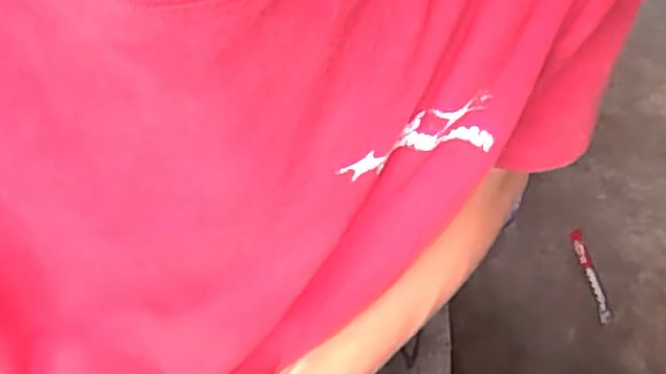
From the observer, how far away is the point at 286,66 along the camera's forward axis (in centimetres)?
24.4

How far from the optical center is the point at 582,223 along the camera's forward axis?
1.278 m

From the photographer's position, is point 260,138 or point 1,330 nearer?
point 260,138

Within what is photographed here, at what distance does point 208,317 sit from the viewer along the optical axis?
0.385 meters

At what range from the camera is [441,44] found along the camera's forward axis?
0.274 m

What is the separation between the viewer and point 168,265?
0.332m

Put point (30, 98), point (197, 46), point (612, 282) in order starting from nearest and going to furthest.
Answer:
1. point (197, 46)
2. point (30, 98)
3. point (612, 282)

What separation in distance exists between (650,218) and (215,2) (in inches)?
49.04

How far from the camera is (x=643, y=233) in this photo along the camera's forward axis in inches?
50.45

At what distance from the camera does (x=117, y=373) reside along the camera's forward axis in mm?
431

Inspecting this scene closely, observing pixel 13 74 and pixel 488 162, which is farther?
pixel 488 162

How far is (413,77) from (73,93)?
12.4 cm

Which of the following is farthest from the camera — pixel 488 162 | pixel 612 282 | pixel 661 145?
pixel 661 145

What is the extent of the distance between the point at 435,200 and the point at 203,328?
14.8 centimetres

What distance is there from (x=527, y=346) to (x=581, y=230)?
232mm

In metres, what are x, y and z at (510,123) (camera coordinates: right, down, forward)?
(0.076, -0.027, 0.309)

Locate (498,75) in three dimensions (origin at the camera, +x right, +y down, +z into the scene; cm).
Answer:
(6.7, -4.5, 29.5)

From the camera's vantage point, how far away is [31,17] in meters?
0.228

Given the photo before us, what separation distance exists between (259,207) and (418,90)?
0.262 ft

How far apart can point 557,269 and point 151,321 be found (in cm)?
98.0

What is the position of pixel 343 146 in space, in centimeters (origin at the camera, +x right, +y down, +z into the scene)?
(0.4, -1.6, 29.0)

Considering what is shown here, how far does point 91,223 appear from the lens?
0.303m

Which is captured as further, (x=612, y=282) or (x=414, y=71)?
(x=612, y=282)
